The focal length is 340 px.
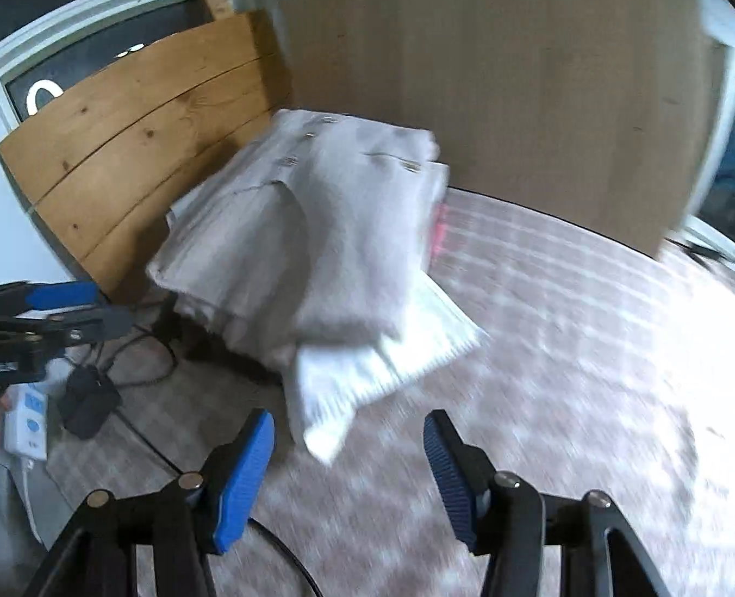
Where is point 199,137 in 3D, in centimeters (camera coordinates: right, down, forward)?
(-22.2, -22.6, 37.9)

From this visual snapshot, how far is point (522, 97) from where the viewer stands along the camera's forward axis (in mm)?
315

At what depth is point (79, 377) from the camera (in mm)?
231

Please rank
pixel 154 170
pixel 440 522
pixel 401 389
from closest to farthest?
1. pixel 440 522
2. pixel 401 389
3. pixel 154 170

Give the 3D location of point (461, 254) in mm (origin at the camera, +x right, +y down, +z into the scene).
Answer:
(99, -47, 345)

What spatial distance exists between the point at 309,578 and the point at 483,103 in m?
0.496

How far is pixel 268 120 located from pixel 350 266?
1.283ft

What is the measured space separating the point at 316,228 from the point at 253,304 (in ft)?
0.242

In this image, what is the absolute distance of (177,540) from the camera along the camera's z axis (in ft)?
0.154

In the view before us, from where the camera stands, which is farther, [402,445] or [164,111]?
[164,111]

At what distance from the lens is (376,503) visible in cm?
20.2

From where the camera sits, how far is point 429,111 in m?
0.375

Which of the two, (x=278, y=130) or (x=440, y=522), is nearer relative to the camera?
(x=440, y=522)

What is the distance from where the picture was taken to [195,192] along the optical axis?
0.305m

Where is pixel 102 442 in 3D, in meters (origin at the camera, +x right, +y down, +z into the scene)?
(-0.269, 0.140, 0.238)

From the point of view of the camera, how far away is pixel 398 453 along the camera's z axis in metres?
0.225

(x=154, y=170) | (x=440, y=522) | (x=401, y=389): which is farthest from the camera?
(x=154, y=170)

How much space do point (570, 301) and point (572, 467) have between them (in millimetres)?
164

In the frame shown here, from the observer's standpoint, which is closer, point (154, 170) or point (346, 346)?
point (346, 346)

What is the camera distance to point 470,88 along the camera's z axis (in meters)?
0.336

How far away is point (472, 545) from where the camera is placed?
0.060 meters

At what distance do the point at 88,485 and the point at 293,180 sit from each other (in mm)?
363

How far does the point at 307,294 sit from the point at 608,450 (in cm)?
26.6
